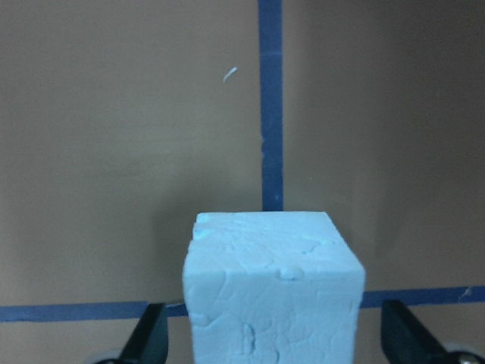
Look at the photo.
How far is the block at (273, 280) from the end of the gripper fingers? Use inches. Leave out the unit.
2.2
